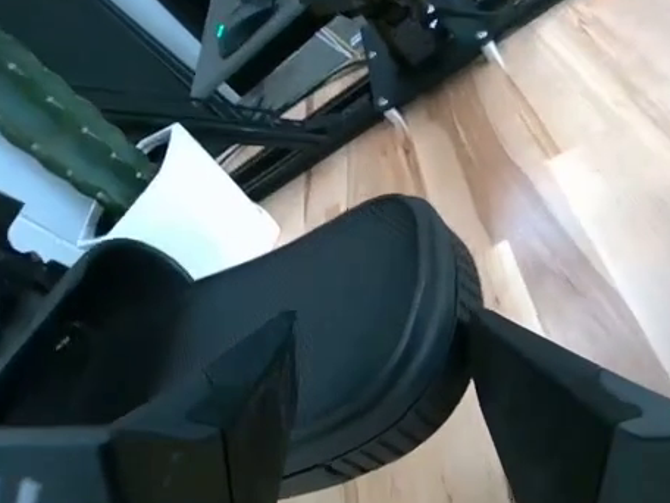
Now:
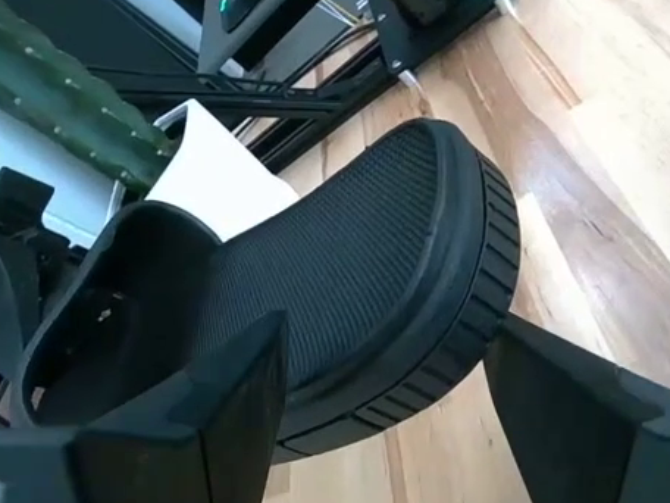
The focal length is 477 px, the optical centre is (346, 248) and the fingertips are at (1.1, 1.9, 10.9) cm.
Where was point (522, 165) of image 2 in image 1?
[499, 211]
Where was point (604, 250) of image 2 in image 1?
[575, 306]
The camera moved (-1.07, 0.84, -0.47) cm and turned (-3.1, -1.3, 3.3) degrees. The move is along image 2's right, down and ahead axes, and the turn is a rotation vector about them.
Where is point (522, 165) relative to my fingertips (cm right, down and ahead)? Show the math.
Same point in image 1: (499, 211)
Lens distortion: small
Without the rotation = (499, 211) rotated by (3.1, 1.3, -3.3) degrees = (509, 175)
Disparity in x = 509 - 522 = -13 px
Pixels from centre = 509 - 346 = 163 px
Depth = (focal length × move right - pixels from centre × move ahead) / disparity = (477 × (-1.07) - 163 × (-0.47)) / (-13) = (-510.39 - (-76.61)) / (-13) = -433.78 / (-13) = 33.4 cm
Right of the camera ≈ 12.4 cm
Down from the camera ≈ -5.9 cm
From the fingertips = (right, down, depth) - fingertips = (12.4, -5.9, 33.4) - (1.1, 1.9, 10.9) = (11.3, -7.8, 22.5) cm
Between the fingers? no
